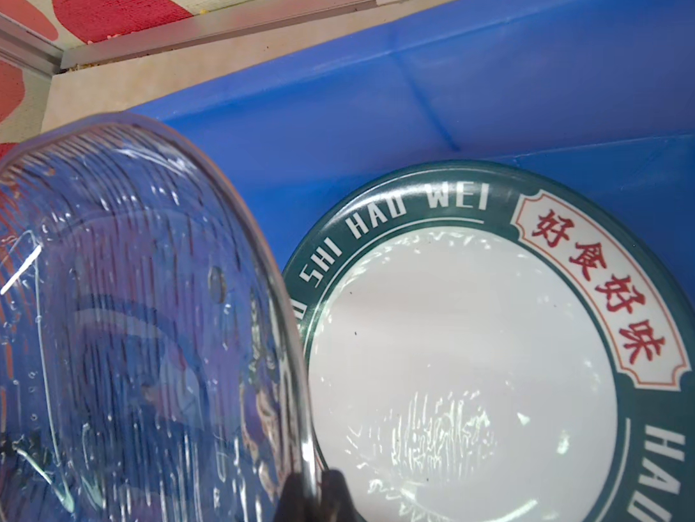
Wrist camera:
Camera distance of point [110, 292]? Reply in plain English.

Approximately 13.2 centimetres.

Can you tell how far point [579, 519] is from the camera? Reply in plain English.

About 16.4 centimetres.

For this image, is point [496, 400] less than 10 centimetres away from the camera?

no

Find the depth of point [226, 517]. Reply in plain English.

Somewhere near 12.0 centimetres.

